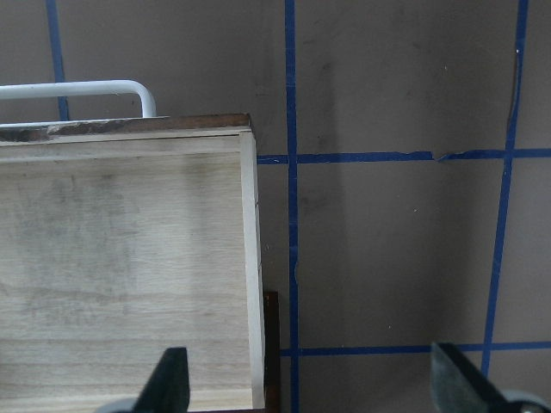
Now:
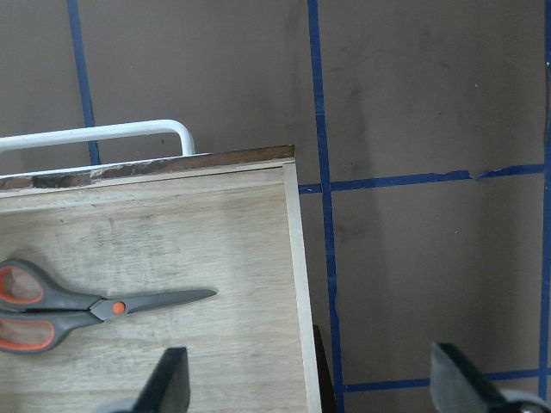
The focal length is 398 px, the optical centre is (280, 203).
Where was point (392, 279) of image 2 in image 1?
[351, 251]
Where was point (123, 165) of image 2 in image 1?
[80, 123]
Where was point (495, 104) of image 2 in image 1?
[463, 88]
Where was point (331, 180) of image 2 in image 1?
[298, 152]
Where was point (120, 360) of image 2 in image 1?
[78, 312]
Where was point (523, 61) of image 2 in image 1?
[493, 46]
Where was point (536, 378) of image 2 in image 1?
[481, 352]
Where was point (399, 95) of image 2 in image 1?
[369, 72]
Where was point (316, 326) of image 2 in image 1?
[275, 292]
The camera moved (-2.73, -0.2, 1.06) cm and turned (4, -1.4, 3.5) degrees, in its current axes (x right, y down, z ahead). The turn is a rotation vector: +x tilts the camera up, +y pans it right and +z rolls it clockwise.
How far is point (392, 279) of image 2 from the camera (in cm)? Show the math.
Match in image 1: (351, 251)
Lens distortion: small
Without the rotation = (351, 251) rotated by (-4, 1.4, -3.5) degrees = (366, 275)
Parallax in x = 366 - 392 = -26 px
Pixels from centre = 366 - 280 = 86 px
Depth = (focal length * move right - pixels from centre * move ahead) / parallax = (398 * (-2.73) - 86 * 1.06) / (-26) = (-1086.54 - 91.16) / (-26) = -1177.7 / (-26) = 45.3 cm
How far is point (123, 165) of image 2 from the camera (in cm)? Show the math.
Match in image 1: (80, 123)
Lens distortion: small
Without the rotation = (80, 123) rotated by (-4, 1.4, -3.5) degrees = (90, 164)
Parallax in x = 90 - 123 = -33 px
Pixels from centre = 90 - 280 = -190 px
Depth = (focal length * move right - pixels from centre * move ahead) / parallax = (398 * (-2.73) - (-190) * 1.06) / (-33) = (-1086.54 - (-201.4)) / (-33) = -885.14 / (-33) = 26.8 cm
